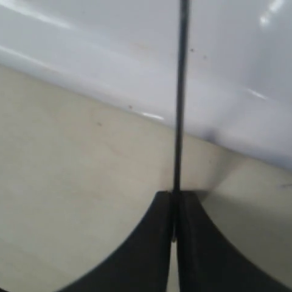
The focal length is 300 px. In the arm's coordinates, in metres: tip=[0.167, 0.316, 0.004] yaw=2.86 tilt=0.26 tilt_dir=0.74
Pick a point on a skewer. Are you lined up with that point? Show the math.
Skewer: at (179, 91)
Spot straight below the gripper: (178, 202)
Offset right in the picture ≈ 0.000 m
Offset up in the picture ≈ 0.051 m
Picture right, in the arm's axes = (cos(yaw), sin(yaw)) = (cos(2.86), sin(2.86)) = (-0.961, 0.278)
Picture up, in the arm's axes = (-sin(yaw), cos(yaw)) = (-0.278, -0.961)
Move = offset right × picture right + offset up × picture up = 0.000 × (-0.961, 0.278) + 0.051 × (-0.278, -0.961) = (-0.014, -0.049) m
Target = tip + move = (0.167, 0.316) + (-0.014, -0.049) = (0.153, 0.267) m
Distance to move = √((-0.014)² + (-0.049)²) = 0.051 m
Lined up (within 0.02 m)? 0.051 ≥ 0.02, so no
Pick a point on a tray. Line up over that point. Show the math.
Tray: at (276, 73)
Spot straight below the gripper: (178, 202)
Offset right in the picture ≈ 0.028 m
Offset up in the picture ≈ 0.058 m
Picture right, in the arm's axes = (cos(yaw), sin(yaw)) = (cos(2.86), sin(2.86)) = (-0.961, 0.278)
Picture up, in the arm's axes = (-sin(yaw), cos(yaw)) = (-0.278, -0.961)
Move = offset right × picture right + offset up × picture up = 0.028 × (-0.961, 0.278) + 0.058 × (-0.278, -0.961) = (-0.043, -0.048) m
Target = tip + move = (0.167, 0.316) + (-0.043, -0.048) = (0.124, 0.268) m
Distance to move = √((-0.043)² + (-0.048)²) = 0.064 m
Already lined up (within 0.02 m)? 0.064 ≥ 0.02, so no
